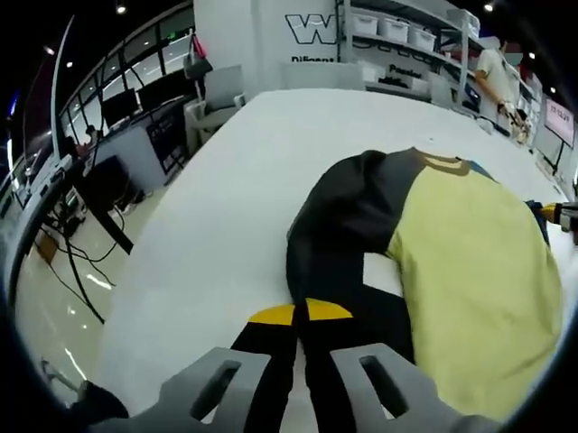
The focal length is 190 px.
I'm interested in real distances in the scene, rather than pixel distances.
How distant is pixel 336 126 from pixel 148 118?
5.729ft

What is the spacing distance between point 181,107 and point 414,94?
252.0 cm

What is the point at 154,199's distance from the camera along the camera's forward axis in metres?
1.514

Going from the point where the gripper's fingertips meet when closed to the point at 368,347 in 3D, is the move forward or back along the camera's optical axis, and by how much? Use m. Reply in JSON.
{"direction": "back", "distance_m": 0.067}

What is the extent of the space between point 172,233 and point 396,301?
0.728 ft

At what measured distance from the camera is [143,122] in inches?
44.25

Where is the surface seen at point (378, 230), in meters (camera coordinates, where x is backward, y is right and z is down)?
(-0.149, 0.072, 0.012)

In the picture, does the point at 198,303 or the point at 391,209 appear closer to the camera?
the point at 198,303

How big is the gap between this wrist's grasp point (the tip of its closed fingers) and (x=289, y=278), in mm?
9

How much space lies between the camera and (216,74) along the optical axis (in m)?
1.512

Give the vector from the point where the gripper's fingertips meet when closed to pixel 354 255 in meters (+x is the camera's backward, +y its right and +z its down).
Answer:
(-0.019, 0.051, -0.020)

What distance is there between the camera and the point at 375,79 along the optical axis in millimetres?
1463

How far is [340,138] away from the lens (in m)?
0.306

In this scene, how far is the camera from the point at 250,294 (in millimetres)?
132

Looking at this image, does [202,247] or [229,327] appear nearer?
[229,327]

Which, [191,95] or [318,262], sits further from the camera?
[191,95]

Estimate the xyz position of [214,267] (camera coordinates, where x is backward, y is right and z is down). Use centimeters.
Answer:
(-15.0, -6.7, 4.3)

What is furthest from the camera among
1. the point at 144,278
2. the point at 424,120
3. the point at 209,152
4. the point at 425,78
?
the point at 425,78

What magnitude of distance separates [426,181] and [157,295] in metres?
0.328

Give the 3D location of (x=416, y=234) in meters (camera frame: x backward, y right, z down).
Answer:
(-0.148, 0.113, 0.017)

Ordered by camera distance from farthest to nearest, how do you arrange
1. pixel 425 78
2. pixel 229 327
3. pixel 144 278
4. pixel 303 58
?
pixel 303 58, pixel 425 78, pixel 144 278, pixel 229 327

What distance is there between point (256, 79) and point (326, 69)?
1.427 metres

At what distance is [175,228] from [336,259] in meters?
0.170

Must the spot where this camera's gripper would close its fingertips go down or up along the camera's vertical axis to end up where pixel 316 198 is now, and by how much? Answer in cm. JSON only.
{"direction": "up", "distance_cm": 6.2}

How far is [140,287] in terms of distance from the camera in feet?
0.437

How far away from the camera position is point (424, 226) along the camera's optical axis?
15.5 centimetres

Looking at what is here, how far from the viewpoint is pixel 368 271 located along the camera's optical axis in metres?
0.138
